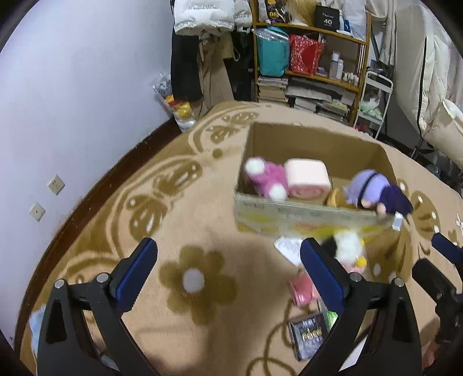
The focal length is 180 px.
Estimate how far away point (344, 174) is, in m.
0.30
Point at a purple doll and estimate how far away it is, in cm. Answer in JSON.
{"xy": [376, 191], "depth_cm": 16.7}
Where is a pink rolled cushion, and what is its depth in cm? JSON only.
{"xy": [308, 178], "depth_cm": 26.1}
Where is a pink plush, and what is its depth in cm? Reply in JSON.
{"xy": [268, 176], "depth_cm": 19.8}
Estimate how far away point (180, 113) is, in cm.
109.3
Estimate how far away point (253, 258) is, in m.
0.25
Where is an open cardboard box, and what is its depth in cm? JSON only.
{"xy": [289, 215], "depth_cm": 20.0}
